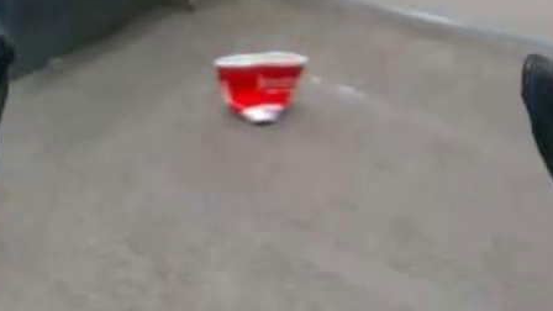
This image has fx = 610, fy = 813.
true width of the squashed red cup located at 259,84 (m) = 0.128
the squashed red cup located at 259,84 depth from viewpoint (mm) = 1038
